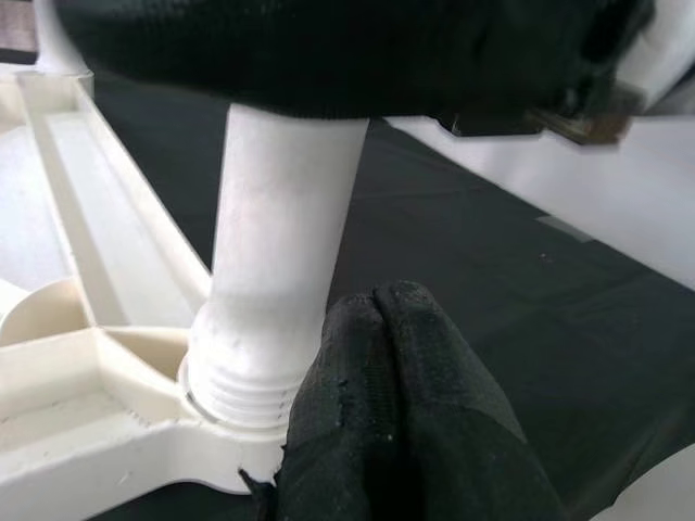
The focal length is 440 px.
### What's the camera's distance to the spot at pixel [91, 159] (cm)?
37.2

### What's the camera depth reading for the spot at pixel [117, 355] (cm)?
16.5

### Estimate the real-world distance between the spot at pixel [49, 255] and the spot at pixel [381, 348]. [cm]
25.9

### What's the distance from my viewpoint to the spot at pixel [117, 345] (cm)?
16.5

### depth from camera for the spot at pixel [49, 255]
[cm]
25.7

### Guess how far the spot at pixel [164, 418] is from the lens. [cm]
16.4

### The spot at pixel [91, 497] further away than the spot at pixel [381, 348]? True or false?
true

